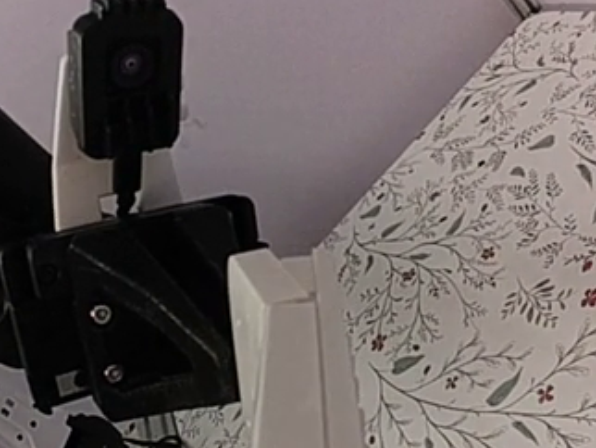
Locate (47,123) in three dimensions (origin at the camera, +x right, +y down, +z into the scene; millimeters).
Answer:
(-290, -121, 691)

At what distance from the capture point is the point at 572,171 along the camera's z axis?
20.35 inches

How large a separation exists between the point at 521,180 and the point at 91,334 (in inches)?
18.18

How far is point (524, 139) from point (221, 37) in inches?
14.48

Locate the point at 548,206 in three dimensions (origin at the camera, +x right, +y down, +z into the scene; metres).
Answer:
(0.214, -0.018, 0.514)

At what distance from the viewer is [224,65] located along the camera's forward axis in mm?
742

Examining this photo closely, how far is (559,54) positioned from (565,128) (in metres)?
0.14

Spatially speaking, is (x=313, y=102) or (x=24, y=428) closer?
(x=24, y=428)

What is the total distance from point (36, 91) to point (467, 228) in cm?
49.6

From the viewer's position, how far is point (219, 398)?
16.5 cm

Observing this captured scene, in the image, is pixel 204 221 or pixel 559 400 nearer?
pixel 204 221

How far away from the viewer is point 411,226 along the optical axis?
0.65 metres

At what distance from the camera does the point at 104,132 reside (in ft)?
0.67

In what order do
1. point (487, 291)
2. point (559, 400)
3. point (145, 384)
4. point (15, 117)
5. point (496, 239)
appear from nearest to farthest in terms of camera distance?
point (145, 384), point (559, 400), point (487, 291), point (496, 239), point (15, 117)

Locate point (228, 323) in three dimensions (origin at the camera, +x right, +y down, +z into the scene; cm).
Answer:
(-2.1, 2.9, 18.6)

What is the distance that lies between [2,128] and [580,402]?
36.3 centimetres

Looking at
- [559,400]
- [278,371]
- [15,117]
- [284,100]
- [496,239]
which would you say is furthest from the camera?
[284,100]

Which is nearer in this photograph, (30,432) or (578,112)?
(30,432)

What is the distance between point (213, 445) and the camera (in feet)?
2.11

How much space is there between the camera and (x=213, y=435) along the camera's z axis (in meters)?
0.65

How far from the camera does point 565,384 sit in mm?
381

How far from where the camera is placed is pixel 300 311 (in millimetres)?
113

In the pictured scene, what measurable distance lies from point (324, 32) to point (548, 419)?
553 mm
